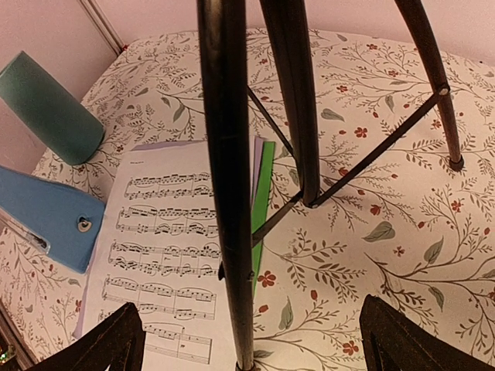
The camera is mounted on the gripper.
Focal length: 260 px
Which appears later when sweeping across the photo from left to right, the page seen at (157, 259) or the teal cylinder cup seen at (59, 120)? The page
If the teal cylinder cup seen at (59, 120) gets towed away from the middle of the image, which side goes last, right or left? Right
